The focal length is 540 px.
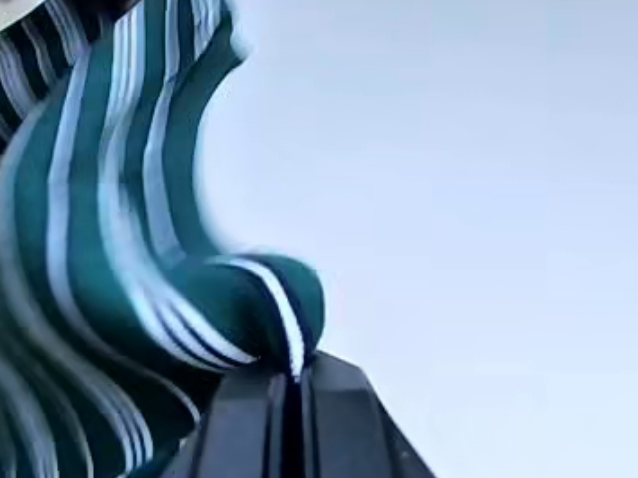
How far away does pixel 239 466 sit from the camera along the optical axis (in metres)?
0.065

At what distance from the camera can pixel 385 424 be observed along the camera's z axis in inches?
2.77

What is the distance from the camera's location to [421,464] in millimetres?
65

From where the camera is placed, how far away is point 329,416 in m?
0.071

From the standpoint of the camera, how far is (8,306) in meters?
0.168

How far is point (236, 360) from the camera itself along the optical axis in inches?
3.86

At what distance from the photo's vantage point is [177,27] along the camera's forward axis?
0.171 m
